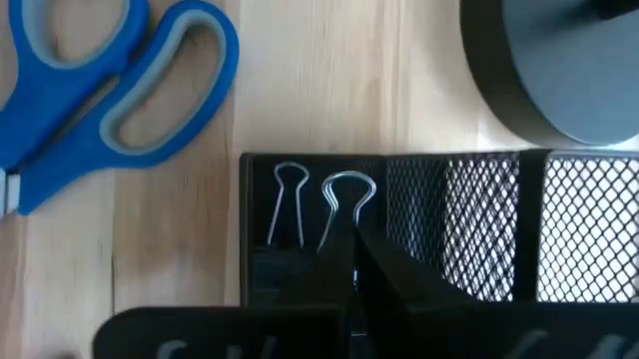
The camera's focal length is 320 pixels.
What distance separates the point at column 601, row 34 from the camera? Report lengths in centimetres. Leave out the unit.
20.0
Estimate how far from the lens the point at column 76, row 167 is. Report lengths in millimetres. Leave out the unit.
114
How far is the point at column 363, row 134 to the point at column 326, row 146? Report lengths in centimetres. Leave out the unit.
2.3
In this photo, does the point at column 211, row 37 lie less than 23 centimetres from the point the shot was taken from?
yes
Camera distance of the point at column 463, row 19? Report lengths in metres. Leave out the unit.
0.190
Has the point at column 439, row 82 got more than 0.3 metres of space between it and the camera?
no
